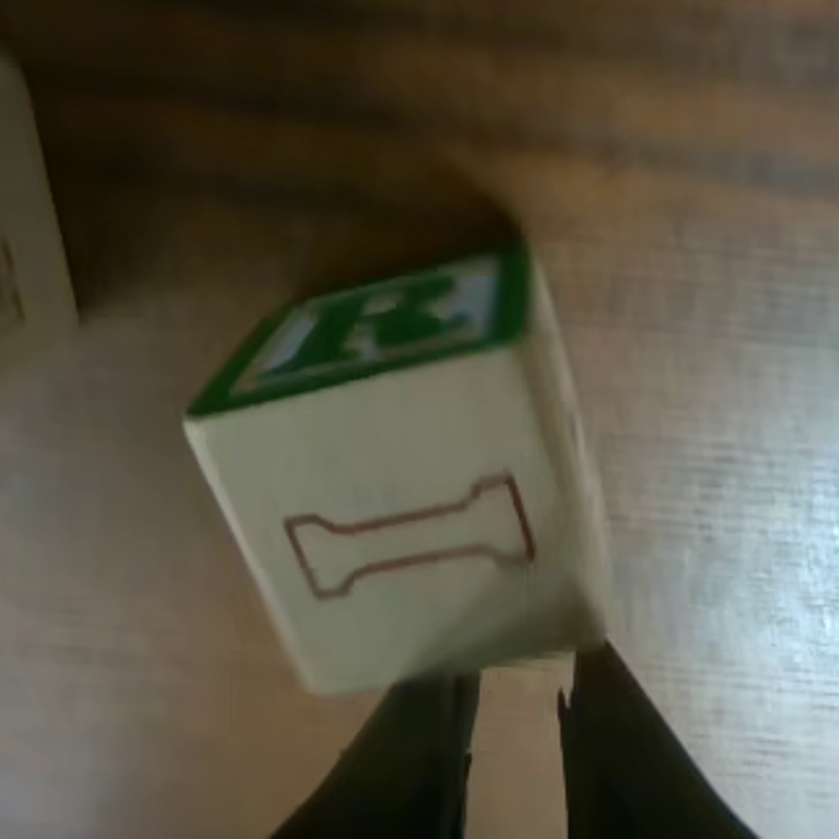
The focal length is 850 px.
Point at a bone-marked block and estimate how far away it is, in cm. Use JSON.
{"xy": [384, 420], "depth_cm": 6.7}
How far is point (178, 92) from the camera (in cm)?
8.7
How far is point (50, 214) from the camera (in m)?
0.091
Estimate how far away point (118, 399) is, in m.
0.102
